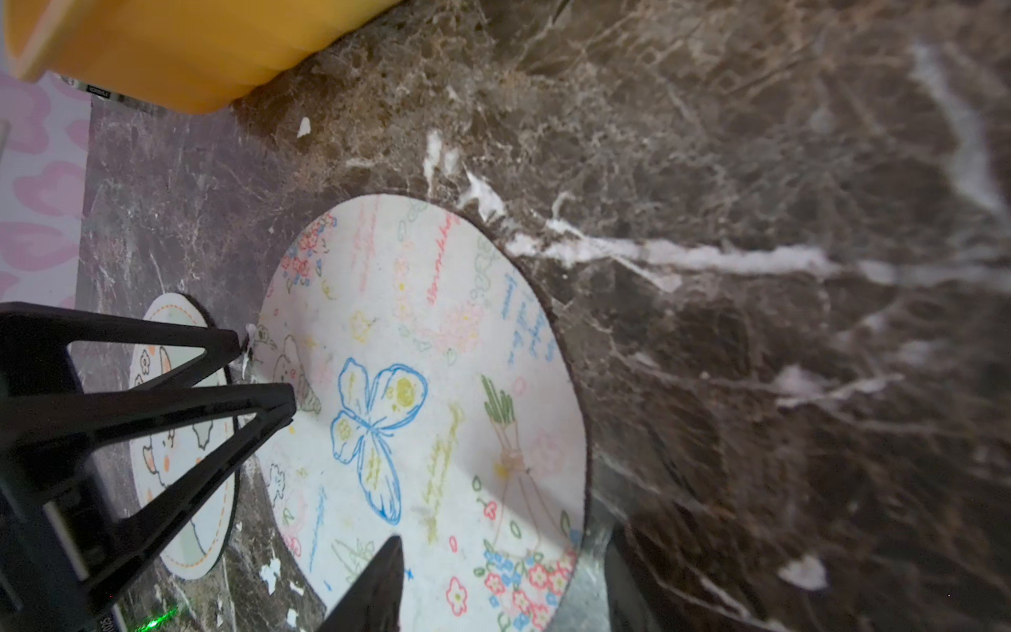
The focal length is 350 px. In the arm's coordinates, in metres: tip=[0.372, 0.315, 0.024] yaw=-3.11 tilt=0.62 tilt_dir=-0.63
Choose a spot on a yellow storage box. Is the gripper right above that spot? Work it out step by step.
Yellow storage box: pixel (180, 53)
Where the gripper would land: (532, 484)
Gap right in the picture ≈ -0.139 m
Gap up in the picture ≈ 0.140 m
Picture right, in the arm's axes = (cos(yaw), sin(yaw)) = (cos(-3.11), sin(-3.11)) = (-1.000, -0.032)
Picture up, in the arm's axes = (-sin(yaw), cos(yaw)) = (0.032, -1.000)
Move = gap right · picture right + gap up · picture up = -0.139 · (-1.000, -0.032) + 0.140 · (0.032, -1.000) = (0.143, -0.136) m
Goal = tip + move = (0.372, 0.315) + (0.143, -0.136) = (0.515, 0.179) m
Distance to move = √(0.143² + (-0.136)²) = 0.197 m
Lined up (within 0.02 m)? 0.197 ≥ 0.02, so no
